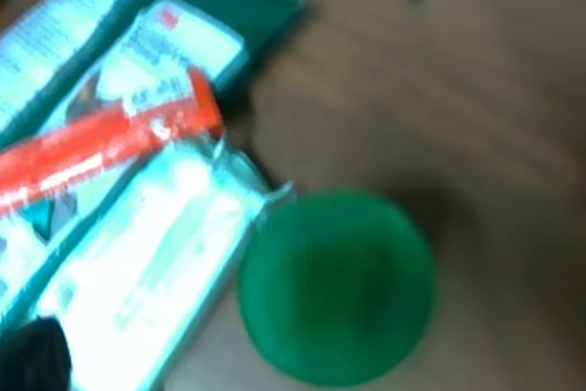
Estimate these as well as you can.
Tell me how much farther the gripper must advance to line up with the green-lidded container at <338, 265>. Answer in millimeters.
77
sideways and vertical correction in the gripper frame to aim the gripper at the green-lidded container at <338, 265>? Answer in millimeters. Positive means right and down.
(3, 37)
